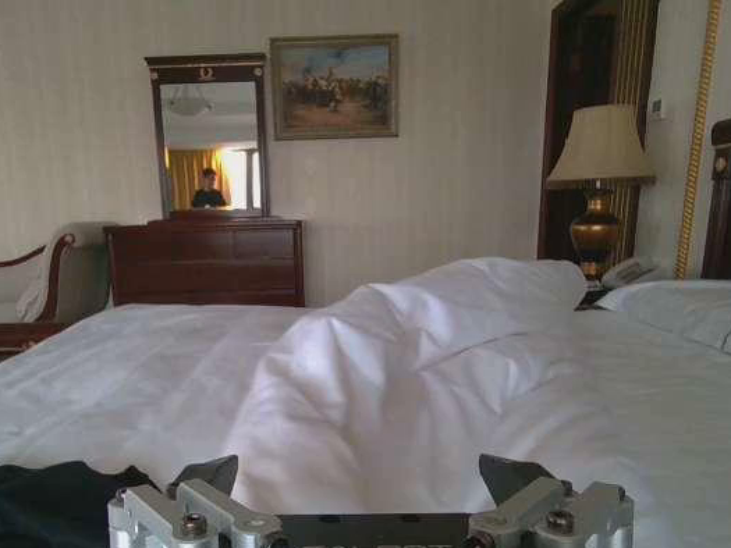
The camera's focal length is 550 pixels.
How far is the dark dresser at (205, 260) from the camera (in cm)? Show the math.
Real size ≈ 111.8 cm
Edges: (110, 260), (301, 260)
Apparent size = 301 - 110 = 191 px
Distance from the camera = focal length · real size / apparent size = 550 · 111.8 / 191 = 321.9 cm
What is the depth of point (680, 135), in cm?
210.8
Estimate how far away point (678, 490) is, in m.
0.68
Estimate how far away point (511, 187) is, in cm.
351.9
